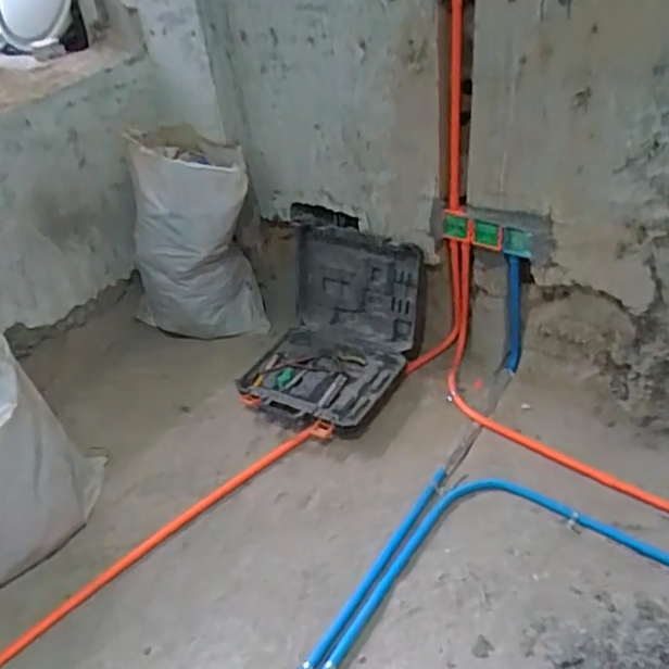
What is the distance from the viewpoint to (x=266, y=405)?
5.706ft

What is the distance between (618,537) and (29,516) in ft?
4.259

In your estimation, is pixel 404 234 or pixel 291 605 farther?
pixel 404 234

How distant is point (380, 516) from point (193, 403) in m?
0.638

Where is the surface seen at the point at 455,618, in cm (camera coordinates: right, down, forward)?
(25.0, 58.7, 133.0)

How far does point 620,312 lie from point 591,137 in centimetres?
45.2

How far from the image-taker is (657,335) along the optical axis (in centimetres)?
153.1

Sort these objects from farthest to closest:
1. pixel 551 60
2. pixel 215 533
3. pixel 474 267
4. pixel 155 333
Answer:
pixel 155 333, pixel 474 267, pixel 215 533, pixel 551 60

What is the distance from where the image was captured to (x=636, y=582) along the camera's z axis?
1352 millimetres

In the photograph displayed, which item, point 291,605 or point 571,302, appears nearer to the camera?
point 291,605

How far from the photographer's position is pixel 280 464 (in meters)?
1.662

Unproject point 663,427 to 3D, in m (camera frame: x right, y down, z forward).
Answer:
(0.839, 0.237, 1.643)

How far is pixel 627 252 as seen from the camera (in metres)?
1.443

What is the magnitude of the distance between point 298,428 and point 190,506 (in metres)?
0.335

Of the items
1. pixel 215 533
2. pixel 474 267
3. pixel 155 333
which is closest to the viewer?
pixel 215 533

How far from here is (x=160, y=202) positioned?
159.3 centimetres

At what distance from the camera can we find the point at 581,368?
1.739m

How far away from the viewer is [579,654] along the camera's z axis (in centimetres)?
124.9

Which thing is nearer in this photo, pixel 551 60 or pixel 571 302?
pixel 551 60

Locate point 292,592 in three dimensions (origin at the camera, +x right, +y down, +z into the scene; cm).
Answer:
(-9.3, 57.1, 142.5)

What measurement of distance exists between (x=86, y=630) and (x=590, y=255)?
1.396 m

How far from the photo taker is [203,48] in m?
1.578

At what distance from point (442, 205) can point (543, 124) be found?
0.310 m
